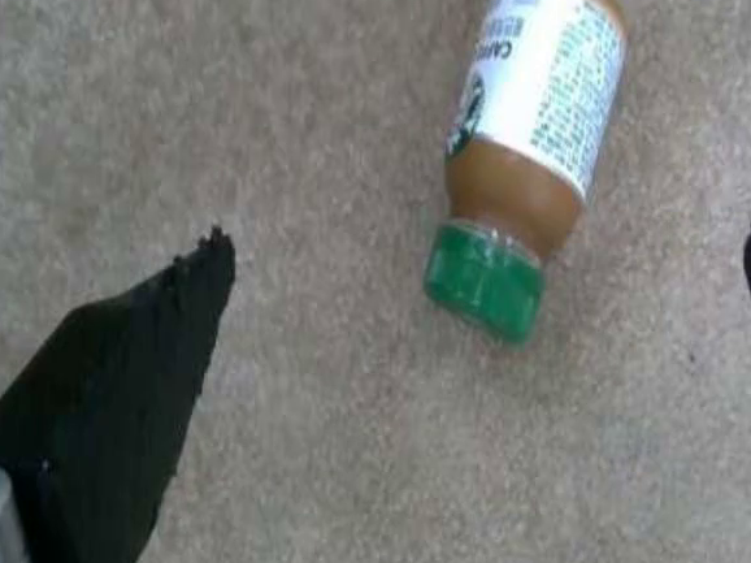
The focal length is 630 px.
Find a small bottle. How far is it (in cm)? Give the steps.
Location: (552, 42)
Edges: (479, 30), (620, 72)
Apparent size = sqrt((620 - 479)^2 + (72 - 30)^2) = 147 px
Actual size ≈ 5.1 cm
Distance = focal length * actual size / apparent size = 630 * 5.1 / 147 = 21.9 cm
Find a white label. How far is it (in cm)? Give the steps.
Location: (543, 78)
Edges: (474, 61), (612, 102)
Apparent size = sqrt((612 - 474)^2 + (102 - 61)^2) = 144 px
Actual size ≈ 4.9 cm
Distance = focal length * actual size / apparent size = 630 * 4.9 / 144 = 21.4 cm
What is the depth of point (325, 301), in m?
0.255
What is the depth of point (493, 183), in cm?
21.0
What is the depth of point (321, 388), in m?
0.250
